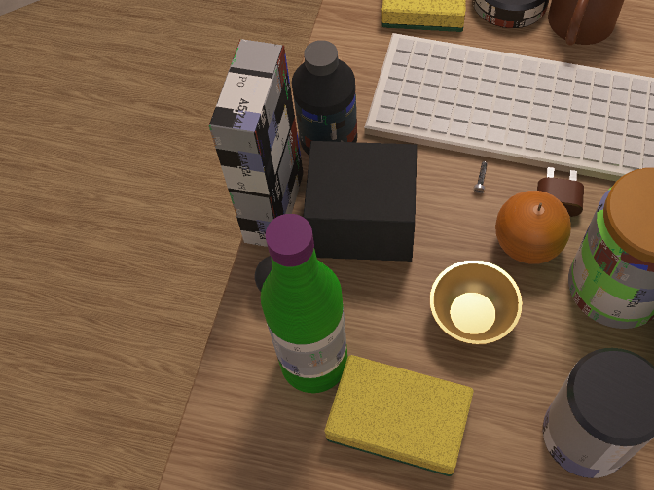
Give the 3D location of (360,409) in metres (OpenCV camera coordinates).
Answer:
(0.028, 0.136, 0.675)

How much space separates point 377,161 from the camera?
2.405ft

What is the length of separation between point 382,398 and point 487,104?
330 millimetres

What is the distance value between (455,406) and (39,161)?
1.536 metres

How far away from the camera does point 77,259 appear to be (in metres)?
1.823

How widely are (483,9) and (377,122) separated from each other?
18.9cm

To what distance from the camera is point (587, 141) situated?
2.624ft

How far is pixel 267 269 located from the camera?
0.728m

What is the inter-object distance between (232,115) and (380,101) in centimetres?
25.5

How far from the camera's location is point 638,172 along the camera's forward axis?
63.9cm

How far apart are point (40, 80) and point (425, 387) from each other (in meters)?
1.687

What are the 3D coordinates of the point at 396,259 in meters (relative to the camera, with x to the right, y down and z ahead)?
(0.065, 0.013, 0.764)

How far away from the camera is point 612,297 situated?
0.675 m

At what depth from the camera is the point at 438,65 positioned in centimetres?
85.5

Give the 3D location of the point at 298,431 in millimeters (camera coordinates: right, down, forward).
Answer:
(-24, 158, 697)

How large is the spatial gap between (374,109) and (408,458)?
359 millimetres

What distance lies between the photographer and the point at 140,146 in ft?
6.427

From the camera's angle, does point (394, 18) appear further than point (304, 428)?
Yes

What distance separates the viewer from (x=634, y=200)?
2.056 ft
